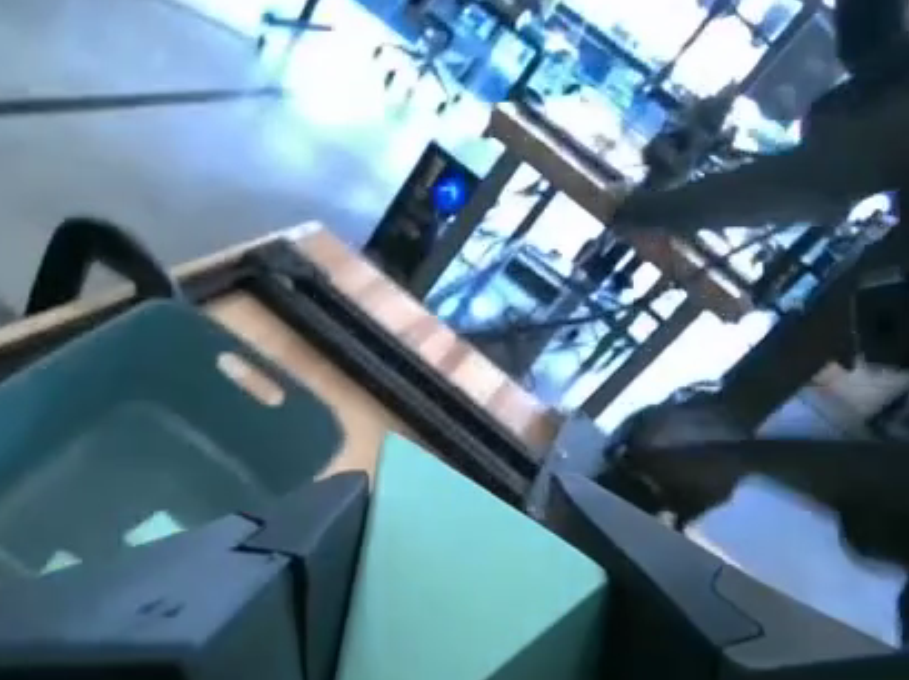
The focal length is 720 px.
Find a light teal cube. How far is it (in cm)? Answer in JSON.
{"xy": [450, 623], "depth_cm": 7.6}
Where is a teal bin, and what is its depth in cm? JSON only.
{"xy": [118, 443], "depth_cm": 43.5}
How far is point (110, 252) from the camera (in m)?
0.510
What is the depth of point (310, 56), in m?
4.139
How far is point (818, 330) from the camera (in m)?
0.471
